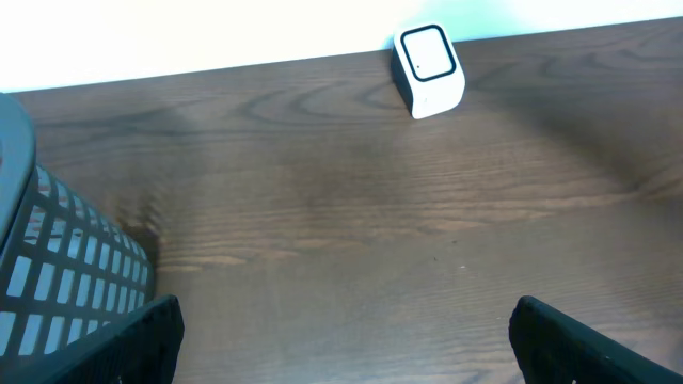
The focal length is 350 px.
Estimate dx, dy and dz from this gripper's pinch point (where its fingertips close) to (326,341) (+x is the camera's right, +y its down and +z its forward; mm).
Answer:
(-22, 155, 340)

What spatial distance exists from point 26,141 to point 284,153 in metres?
0.342

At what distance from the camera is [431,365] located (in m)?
0.425

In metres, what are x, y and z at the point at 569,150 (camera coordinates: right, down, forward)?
(0.360, -0.066, 0.549)

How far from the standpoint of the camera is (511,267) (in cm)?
47.4

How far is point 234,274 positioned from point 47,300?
0.229 metres

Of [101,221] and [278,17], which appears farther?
[278,17]

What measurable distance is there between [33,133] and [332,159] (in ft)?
1.199

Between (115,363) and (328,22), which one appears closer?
(115,363)

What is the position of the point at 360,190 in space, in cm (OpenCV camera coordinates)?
(2.4, -0.3, 52.0)

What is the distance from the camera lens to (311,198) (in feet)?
1.685

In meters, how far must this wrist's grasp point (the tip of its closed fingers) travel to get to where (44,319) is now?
0.274

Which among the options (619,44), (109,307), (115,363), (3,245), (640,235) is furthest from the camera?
(619,44)

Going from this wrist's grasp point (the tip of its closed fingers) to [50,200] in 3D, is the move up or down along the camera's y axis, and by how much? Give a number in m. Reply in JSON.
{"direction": "up", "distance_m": 0.028}

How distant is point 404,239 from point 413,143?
16.0 centimetres

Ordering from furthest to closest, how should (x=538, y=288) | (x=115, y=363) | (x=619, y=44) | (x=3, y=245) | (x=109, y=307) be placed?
(x=619, y=44), (x=538, y=288), (x=109, y=307), (x=3, y=245), (x=115, y=363)

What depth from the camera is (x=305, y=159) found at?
54.1 cm

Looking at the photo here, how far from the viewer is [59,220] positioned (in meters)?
0.269

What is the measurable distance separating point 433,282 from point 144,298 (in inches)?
14.34

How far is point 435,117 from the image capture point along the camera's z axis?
0.573 m

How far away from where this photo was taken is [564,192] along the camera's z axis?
1.704 ft

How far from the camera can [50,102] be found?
0.584 meters

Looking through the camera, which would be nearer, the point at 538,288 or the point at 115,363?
the point at 115,363

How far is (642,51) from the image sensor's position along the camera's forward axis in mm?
635

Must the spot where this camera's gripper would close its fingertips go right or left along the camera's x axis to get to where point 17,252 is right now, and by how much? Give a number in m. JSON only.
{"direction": "left", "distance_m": 0.217}

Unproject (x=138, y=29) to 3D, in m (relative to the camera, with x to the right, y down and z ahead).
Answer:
(-0.315, -0.250, 0.526)

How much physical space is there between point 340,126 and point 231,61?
0.764ft
